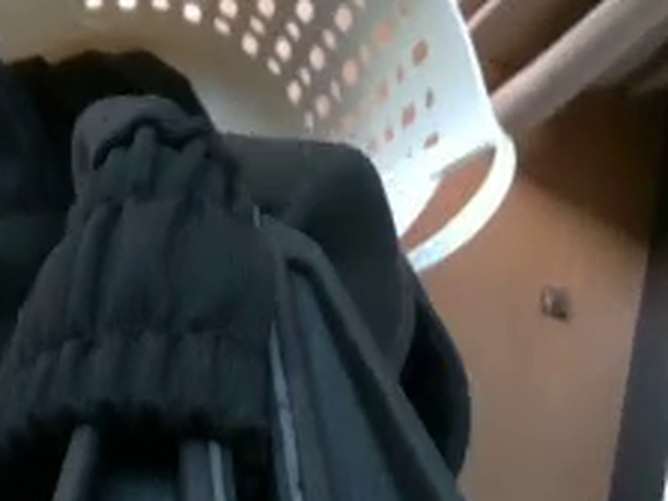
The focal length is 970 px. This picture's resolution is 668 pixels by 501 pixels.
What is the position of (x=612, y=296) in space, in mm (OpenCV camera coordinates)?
(255, 45, 973)

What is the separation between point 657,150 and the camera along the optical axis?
1.029 meters

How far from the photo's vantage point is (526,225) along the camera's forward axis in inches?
38.33

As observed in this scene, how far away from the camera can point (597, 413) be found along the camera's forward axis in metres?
0.937

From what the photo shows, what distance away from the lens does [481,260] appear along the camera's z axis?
95.3 cm

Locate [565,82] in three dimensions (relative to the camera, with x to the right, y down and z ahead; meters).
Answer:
(0.185, -0.140, 0.858)

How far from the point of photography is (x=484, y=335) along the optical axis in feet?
3.056

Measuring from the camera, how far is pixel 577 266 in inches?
38.28

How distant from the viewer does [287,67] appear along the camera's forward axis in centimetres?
82.2

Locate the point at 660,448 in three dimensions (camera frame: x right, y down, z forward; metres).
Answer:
(0.271, 0.170, 0.878)

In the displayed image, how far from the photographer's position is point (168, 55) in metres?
0.854

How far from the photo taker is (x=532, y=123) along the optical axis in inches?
36.18
